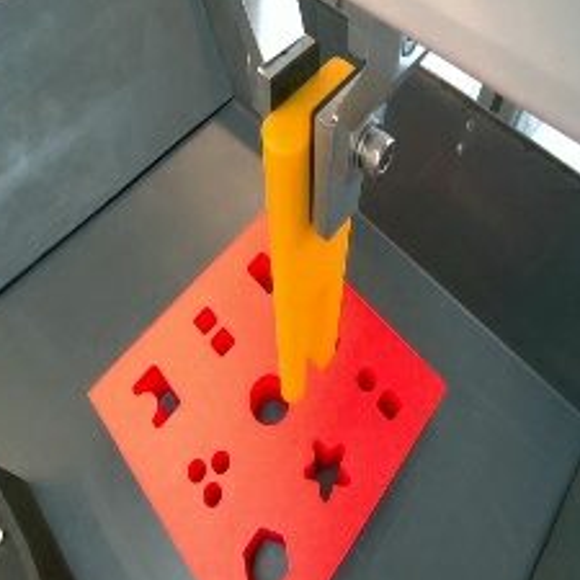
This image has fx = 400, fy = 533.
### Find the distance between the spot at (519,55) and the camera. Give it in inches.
2.4 inches

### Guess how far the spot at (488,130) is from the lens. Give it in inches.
14.3 inches

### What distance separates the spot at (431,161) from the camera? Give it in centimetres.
40.9 centimetres

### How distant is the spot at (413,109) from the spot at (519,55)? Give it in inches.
14.5 inches

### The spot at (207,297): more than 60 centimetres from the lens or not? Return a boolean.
false

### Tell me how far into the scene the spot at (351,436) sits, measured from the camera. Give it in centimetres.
34.0 centimetres

